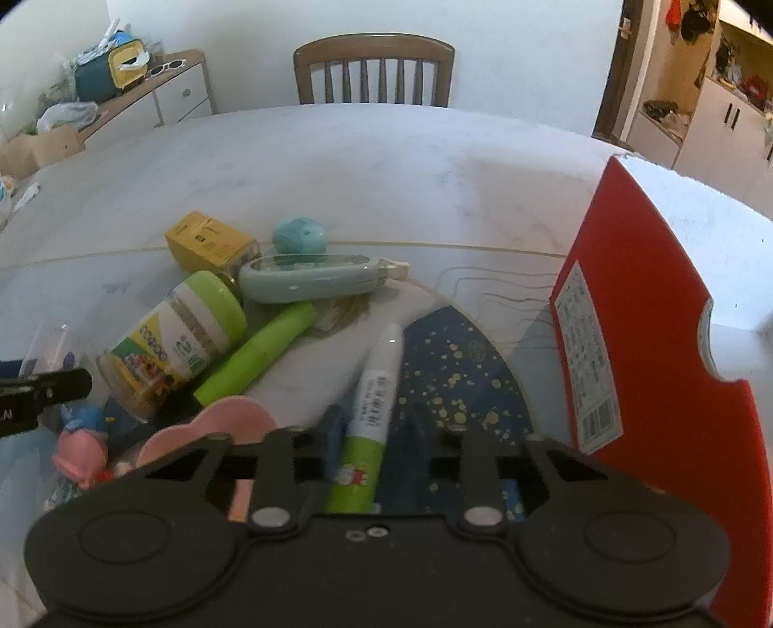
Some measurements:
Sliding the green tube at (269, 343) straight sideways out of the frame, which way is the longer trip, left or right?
right
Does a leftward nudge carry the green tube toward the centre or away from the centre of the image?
away from the centre
